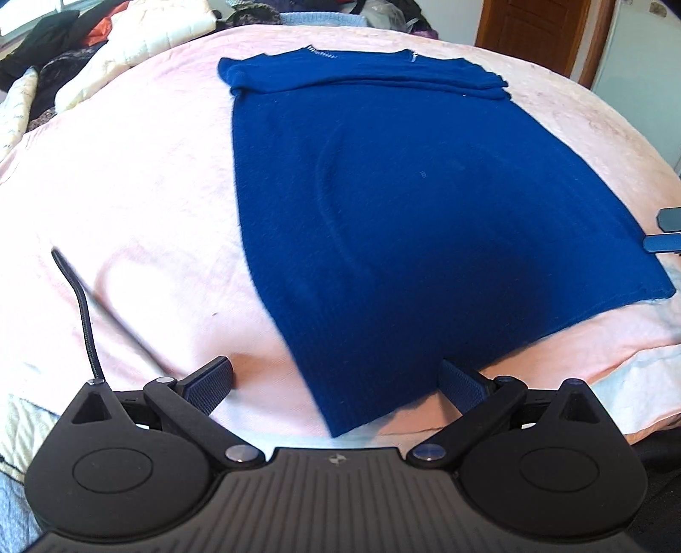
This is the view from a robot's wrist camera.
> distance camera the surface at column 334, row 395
13.8 cm
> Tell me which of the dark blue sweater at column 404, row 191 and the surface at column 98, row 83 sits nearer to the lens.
The dark blue sweater at column 404, row 191
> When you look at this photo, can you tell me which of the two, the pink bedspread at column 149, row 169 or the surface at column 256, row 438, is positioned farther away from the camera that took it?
The pink bedspread at column 149, row 169
